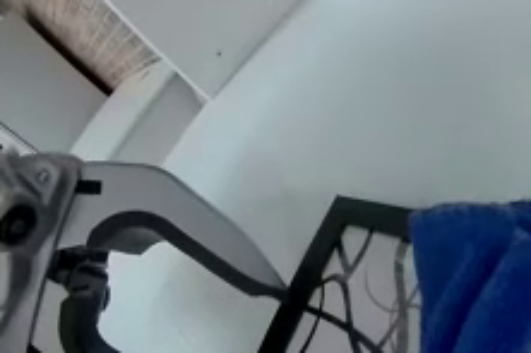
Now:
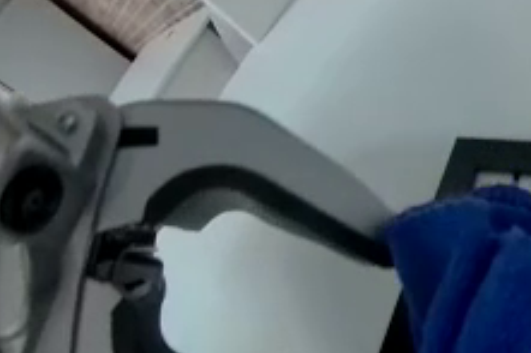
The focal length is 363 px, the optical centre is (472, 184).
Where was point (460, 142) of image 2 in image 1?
[338, 199]
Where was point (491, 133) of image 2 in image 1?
[360, 193]
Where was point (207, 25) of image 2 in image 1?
[174, 74]
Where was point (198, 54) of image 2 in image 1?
[168, 97]
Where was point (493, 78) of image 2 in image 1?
[373, 145]
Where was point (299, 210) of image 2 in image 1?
[192, 249]
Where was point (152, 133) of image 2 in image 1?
[97, 185]
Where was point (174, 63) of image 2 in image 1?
[145, 104]
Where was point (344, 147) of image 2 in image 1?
[262, 199]
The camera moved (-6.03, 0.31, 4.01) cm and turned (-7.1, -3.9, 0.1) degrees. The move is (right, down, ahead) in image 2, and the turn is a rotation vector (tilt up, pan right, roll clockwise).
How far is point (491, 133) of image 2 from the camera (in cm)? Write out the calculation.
Match in image 1: (360, 193)
Lens distortion: small
With the camera's turn undone = (360, 193) rotated by (7.1, 3.9, -0.1) degrees = (386, 148)
Shift in x = 386 - 491 = -105 px
Pixels from centre = 386 - 472 = -86 px
Depth = (focal length × move right - pixels from centre × move ahead) / shift = (363 × (-6.03) - (-86) × 4.01) / (-105) = (-2188.89 - (-344.86)) / (-105) = -1844.03 / (-105) = 17.6 cm
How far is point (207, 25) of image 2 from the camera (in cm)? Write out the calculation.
Match in image 1: (174, 74)
Lens distortion: too large to triangulate
Depth by eye ≈ 74.9 cm
